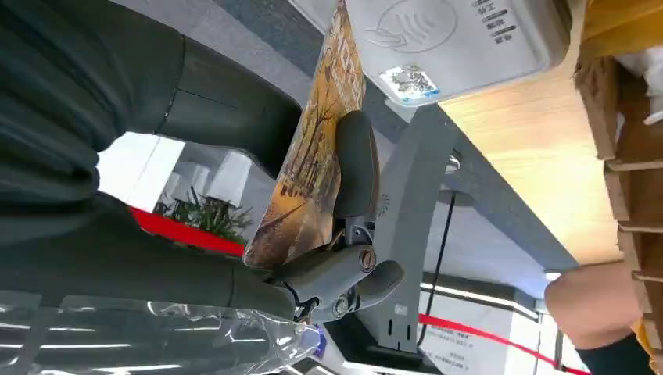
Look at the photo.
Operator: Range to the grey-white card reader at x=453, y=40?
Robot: The grey-white card reader at x=453, y=40 sits about 5.4 inches away.
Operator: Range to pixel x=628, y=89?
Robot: Pixel x=628, y=89 sits about 3.9 inches away.
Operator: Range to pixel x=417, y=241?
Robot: Pixel x=417, y=241 sits about 49.8 inches away.
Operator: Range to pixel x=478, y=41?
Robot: Pixel x=478, y=41 sits about 5.3 inches away.
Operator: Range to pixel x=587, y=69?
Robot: Pixel x=587, y=69 sits about 3.5 inches away.
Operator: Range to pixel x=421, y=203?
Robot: Pixel x=421, y=203 sits about 50.9 inches away.
